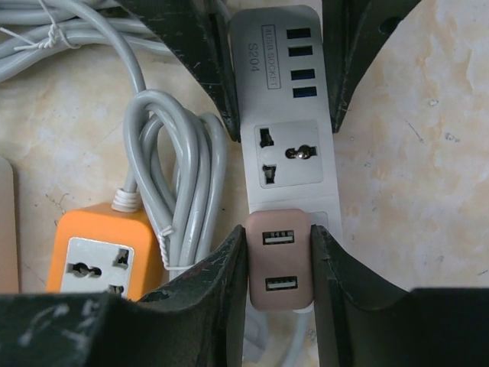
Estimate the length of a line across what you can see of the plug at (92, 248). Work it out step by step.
Real size ≈ 5.3 cm
Edges: (54, 245), (159, 255)
Size in pixels = √((159 - 54)² + (255 - 245)²) = 105 px
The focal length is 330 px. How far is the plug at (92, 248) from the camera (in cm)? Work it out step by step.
Distance = focal length × real size / size in pixels = 330 × 5.3 / 105 = 16.7 cm
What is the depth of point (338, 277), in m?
0.086
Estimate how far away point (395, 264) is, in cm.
21.2
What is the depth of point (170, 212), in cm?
16.9
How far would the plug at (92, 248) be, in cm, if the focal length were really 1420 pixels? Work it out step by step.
Distance = focal length × real size / size in pixels = 1420 × 5.3 / 105 = 71.7 cm
